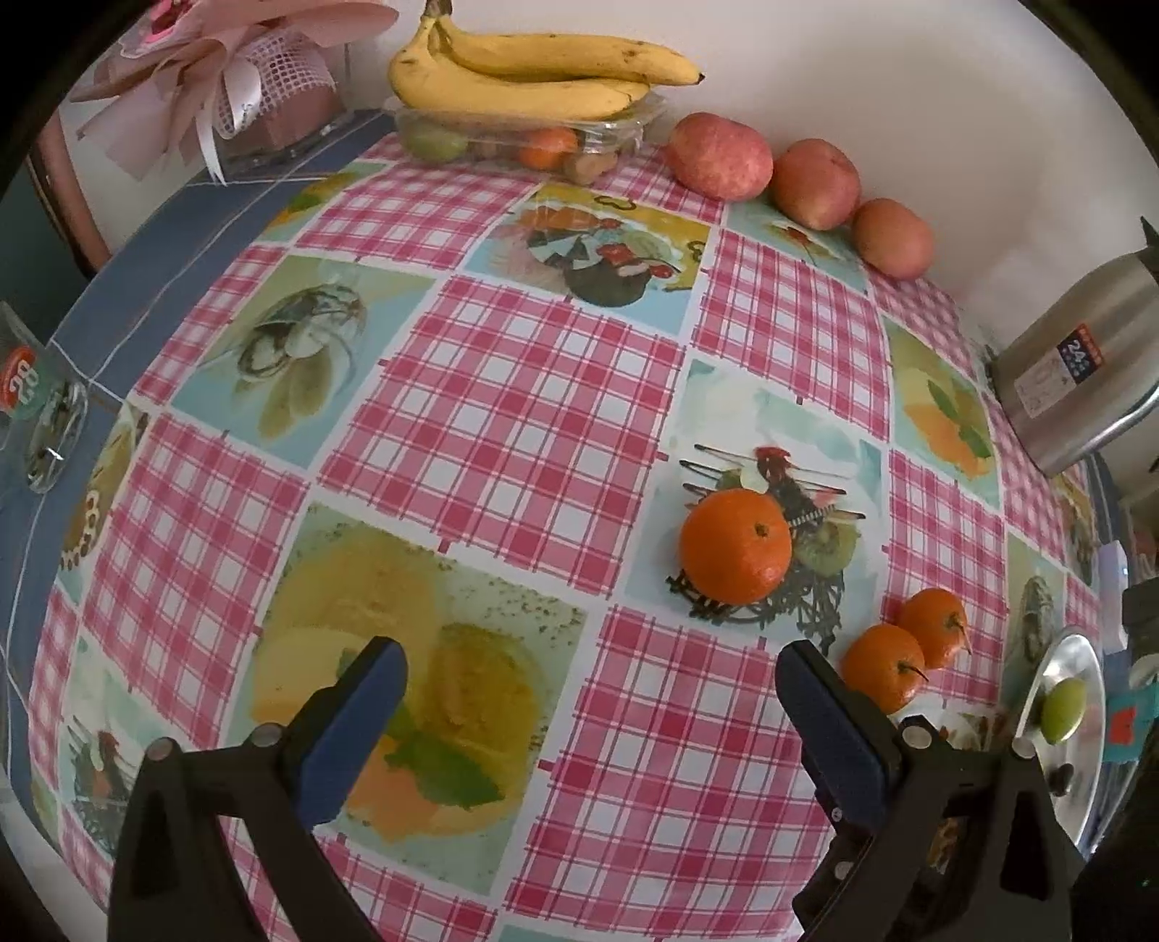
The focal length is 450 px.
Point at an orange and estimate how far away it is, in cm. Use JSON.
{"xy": [736, 545], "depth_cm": 13.6}
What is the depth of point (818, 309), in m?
0.226
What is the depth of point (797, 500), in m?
0.180
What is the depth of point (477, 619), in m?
0.146
